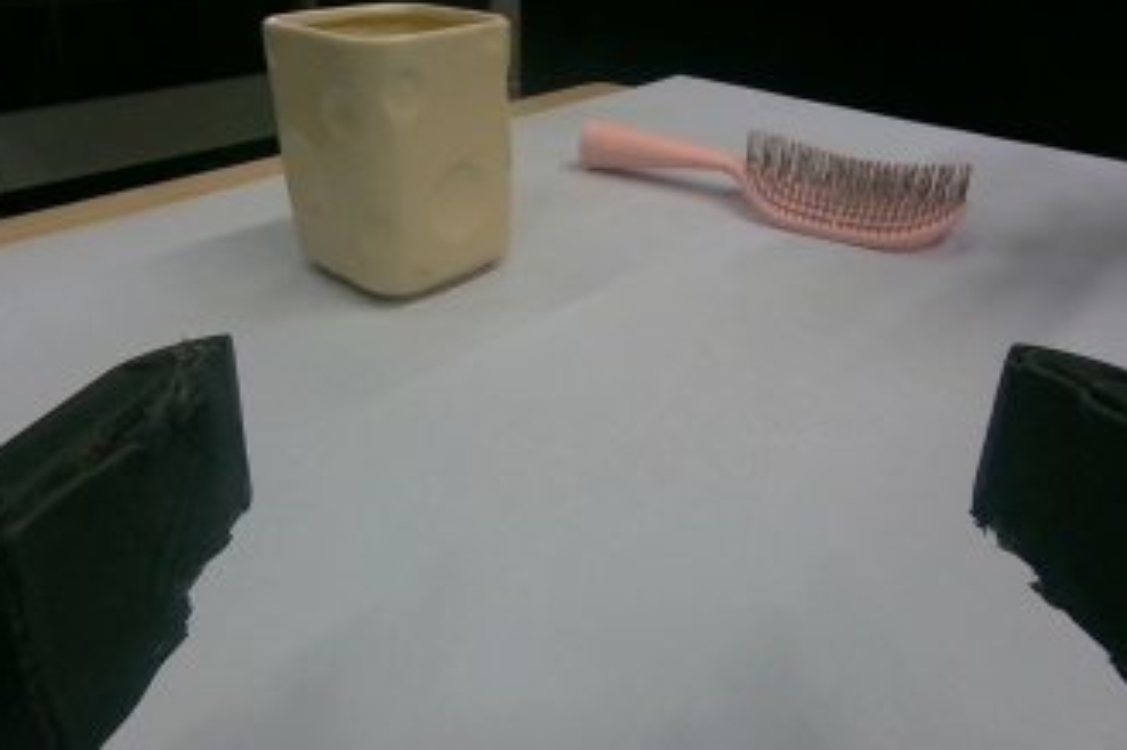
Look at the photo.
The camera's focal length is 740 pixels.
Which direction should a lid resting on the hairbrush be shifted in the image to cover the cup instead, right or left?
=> left
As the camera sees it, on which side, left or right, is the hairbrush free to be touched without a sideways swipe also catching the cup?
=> right
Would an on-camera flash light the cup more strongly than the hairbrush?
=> yes
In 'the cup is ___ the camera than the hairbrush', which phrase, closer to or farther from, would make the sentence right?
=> closer to
